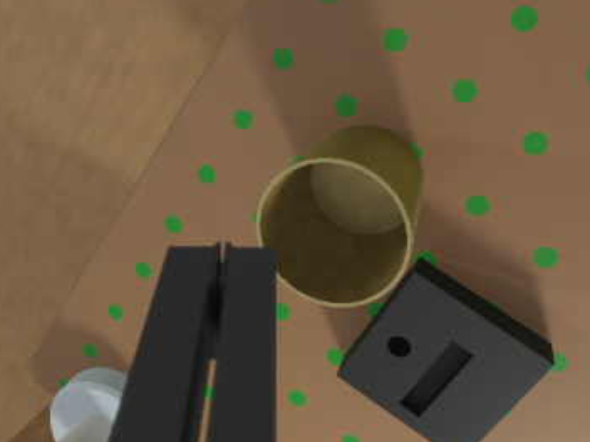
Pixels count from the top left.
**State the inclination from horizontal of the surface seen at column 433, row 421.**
About 1°

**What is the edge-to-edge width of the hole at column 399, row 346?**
About 1.3cm

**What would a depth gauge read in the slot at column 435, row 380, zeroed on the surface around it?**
About 0.9cm

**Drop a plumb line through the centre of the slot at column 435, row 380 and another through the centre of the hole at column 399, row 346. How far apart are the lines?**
About 2.7cm

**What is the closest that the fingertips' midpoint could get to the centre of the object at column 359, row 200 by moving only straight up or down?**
About 4.7cm

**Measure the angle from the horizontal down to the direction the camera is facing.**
About 63°

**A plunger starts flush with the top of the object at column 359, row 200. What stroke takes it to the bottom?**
About 7.6cm

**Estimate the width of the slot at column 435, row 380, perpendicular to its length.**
About 1.4cm

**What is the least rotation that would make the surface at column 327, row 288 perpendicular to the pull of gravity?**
About 88°

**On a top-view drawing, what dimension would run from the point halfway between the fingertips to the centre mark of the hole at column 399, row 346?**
About 13.5cm

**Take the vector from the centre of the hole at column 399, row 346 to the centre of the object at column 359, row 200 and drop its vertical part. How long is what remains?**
About 9.2cm

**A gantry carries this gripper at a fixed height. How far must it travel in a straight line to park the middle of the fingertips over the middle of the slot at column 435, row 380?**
About 15.6cm

